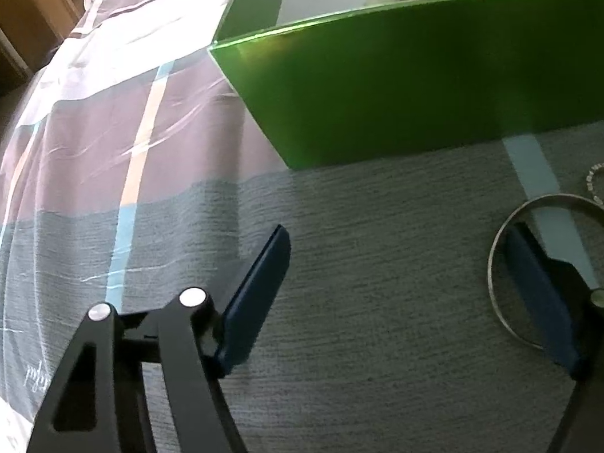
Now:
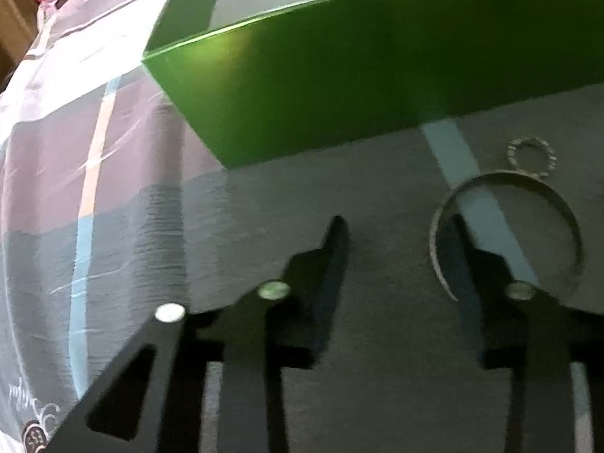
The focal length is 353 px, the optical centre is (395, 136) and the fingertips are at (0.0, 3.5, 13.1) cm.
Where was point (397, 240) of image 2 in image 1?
[475, 261]
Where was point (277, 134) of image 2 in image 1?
[348, 138]
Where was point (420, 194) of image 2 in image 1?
[498, 213]
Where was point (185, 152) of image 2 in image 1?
[245, 148]
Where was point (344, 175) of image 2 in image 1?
[420, 188]
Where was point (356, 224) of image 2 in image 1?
[434, 241]
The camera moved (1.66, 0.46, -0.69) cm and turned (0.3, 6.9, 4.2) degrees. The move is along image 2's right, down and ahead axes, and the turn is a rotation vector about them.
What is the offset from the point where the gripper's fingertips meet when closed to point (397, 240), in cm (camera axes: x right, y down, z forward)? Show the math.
Same point in image 1: (475, 261)
Lens distortion: too large to triangulate
Depth by eye ≈ 13.0 cm
Right of the camera ≈ 0.1 cm
Down from the camera ≈ 4.0 cm
From the fingertips = (right, down, depth) − fingertips = (0.1, 4.0, 13.0) − (0.0, 3.5, 13.1) = (0.1, 0.5, -0.1) cm
Is that point where the fingertips would close? yes
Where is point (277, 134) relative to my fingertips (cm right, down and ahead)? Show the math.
Same point in image 1: (348, 138)
Lens distortion: too large to triangulate
Depth by eye ≈ 14.1 cm
Right of the camera ≈ -4.9 cm
Down from the camera ≈ -0.1 cm
From the fingertips = (right, down, depth) − fingertips = (-4.9, -0.1, 14.1) − (0.0, 3.5, 13.1) = (-4.9, -3.6, 1.0) cm
Is that point where the fingertips would close? no
